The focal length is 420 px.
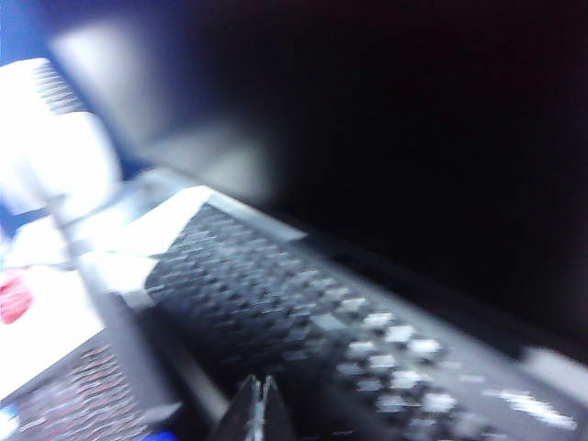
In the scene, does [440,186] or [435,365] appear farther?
[435,365]

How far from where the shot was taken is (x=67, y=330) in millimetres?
505

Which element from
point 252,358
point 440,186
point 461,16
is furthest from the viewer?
point 252,358

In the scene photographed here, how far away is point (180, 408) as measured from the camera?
35.2cm

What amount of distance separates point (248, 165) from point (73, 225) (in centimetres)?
52.2

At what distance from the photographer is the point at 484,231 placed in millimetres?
185

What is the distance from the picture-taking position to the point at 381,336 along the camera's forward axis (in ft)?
1.053

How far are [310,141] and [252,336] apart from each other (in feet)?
0.711

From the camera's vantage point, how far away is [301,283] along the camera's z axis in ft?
1.265

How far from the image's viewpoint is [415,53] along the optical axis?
0.502ft

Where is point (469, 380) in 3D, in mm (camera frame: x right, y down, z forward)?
(112, 106, 276)

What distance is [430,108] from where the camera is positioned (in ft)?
0.538

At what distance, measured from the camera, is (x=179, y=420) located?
1.124ft

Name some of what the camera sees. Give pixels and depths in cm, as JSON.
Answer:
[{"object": "keyboard", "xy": [303, 311], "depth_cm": 36.8}]

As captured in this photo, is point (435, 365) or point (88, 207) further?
point (88, 207)

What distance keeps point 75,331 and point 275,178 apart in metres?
0.359

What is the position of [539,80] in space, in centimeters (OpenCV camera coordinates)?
(7.3, -4.2, 12.8)

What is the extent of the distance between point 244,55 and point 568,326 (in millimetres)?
203
